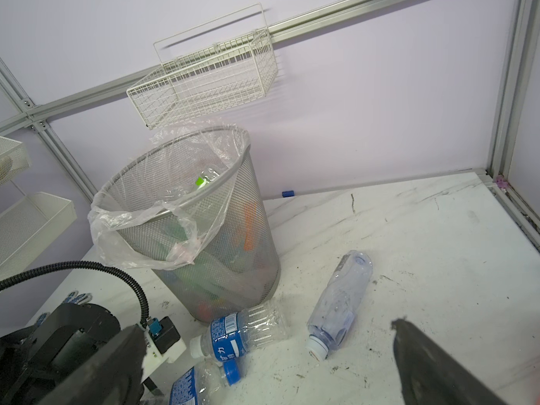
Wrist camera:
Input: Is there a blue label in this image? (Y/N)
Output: Y.
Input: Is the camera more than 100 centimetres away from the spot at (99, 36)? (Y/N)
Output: N.
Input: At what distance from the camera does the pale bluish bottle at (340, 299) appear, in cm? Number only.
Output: 42.9
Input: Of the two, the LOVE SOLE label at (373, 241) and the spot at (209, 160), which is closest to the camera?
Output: LOVE SOLE label not visible.
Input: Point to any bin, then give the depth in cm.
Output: (219, 243), 38.7 centimetres
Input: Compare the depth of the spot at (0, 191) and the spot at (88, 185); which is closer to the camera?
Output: spot at (0, 191)
